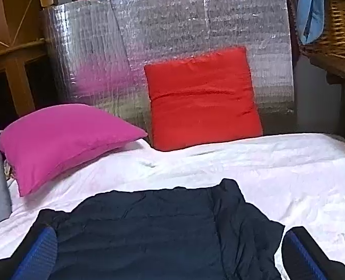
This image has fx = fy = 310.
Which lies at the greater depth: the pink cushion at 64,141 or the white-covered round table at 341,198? The pink cushion is the more distant one.
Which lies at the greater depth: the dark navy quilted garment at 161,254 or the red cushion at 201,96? The red cushion is the more distant one.
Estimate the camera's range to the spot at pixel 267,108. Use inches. 51.4 inches or so.
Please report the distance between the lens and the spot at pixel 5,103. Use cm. Depth: 115.6 centimetres.
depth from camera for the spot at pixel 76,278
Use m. 0.517 metres.
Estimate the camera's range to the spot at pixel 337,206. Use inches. Depth: 25.1 inches.
